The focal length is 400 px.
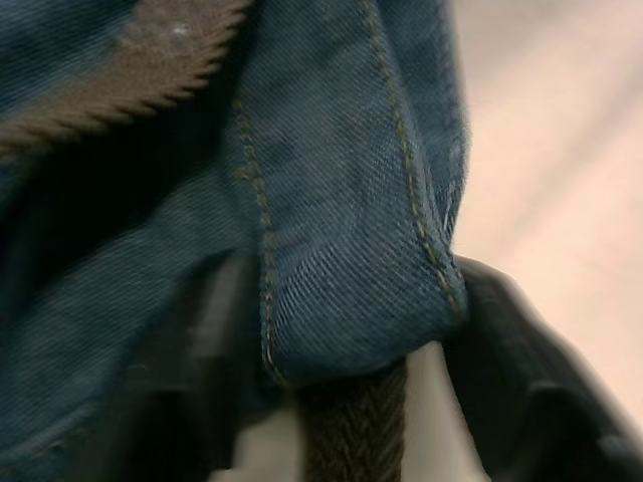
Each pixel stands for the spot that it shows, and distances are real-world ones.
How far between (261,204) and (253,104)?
2.8 cm

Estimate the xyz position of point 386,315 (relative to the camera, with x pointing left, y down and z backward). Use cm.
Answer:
(-1.2, 1.4, -7.1)

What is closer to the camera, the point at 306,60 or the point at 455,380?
the point at 455,380

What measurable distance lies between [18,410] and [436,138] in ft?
0.354

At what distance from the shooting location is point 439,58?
0.098m

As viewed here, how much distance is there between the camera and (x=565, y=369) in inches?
2.43

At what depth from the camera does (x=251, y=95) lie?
10.4cm

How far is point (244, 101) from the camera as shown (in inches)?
4.12

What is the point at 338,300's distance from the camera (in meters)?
0.075

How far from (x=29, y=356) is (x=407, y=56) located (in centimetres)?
11.2

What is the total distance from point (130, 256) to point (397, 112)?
0.231 ft

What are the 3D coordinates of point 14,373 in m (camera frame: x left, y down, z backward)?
(0.065, 0.028, -0.082)

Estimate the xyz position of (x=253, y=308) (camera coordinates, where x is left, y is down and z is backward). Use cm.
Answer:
(1.3, 1.3, -7.8)

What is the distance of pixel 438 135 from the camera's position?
9.3cm

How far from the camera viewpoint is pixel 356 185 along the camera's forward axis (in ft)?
0.284

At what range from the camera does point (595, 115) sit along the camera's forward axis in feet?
0.442

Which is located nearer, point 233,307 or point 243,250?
point 233,307

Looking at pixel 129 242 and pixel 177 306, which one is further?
pixel 129 242

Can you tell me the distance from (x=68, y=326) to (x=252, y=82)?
0.074 m

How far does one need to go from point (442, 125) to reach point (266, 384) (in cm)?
7.2

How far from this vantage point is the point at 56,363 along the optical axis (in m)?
0.083
